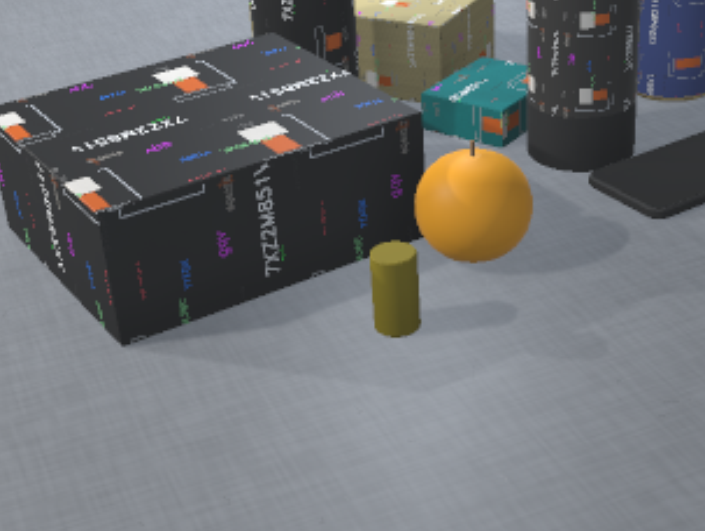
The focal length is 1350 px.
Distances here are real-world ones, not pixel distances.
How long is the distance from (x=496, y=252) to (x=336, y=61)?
249 millimetres

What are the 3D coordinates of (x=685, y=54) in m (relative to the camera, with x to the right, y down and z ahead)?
(0.248, -0.157, 1.007)

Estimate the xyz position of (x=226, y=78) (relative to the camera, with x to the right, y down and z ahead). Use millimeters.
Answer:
(-82, -122, 895)

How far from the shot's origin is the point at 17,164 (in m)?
0.84

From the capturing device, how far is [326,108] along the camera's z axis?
840mm

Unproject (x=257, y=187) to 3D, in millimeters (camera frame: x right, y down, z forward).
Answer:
(-55, -45, 783)

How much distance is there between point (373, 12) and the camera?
105.4cm

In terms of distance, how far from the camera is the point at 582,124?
0.92 metres

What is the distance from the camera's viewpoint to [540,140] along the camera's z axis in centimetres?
94.1

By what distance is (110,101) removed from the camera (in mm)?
872

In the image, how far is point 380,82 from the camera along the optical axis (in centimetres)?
106.8

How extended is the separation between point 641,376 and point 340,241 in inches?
8.33

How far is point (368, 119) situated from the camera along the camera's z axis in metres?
0.82

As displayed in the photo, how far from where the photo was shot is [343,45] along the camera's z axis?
0.99 metres
